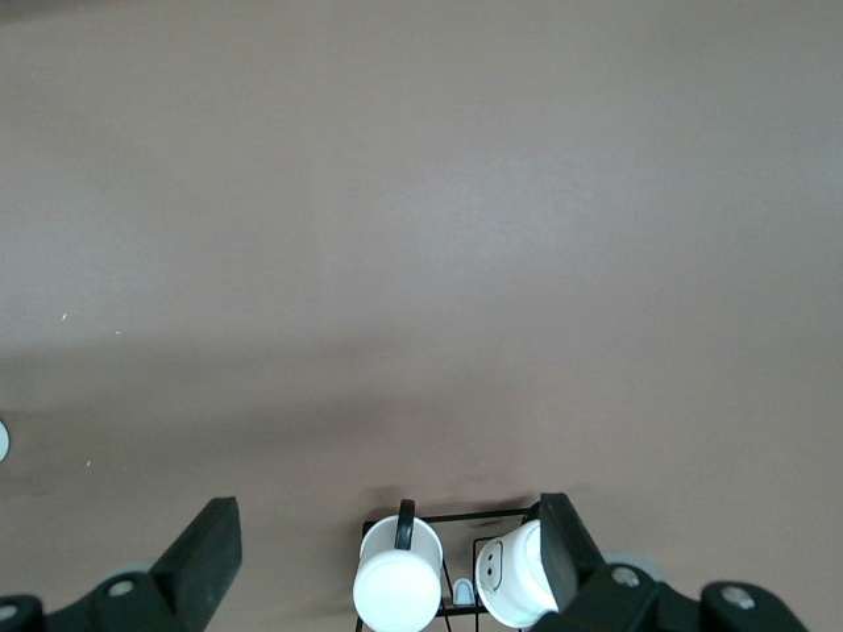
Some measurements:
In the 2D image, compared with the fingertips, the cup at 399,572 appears lower.
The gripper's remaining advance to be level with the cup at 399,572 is 289 mm.
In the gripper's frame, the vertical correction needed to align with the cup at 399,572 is 213 mm down.
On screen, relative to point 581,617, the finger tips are higher.
